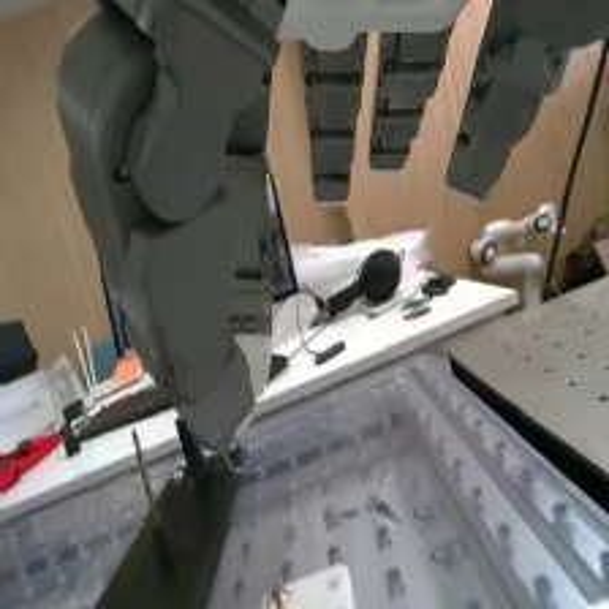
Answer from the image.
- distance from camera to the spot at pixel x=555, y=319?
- 0.32 m
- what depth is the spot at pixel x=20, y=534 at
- 0.34 m
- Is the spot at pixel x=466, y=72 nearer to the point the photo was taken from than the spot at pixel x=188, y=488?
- no
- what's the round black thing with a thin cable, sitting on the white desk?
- It looks like a pair of black headphones.
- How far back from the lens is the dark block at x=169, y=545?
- 0.22 m
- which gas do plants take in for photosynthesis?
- carbon dioxide
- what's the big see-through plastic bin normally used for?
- holding or storing items
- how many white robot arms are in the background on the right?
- There is one white robot arm.
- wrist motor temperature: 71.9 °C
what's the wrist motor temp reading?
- 71.9 °C
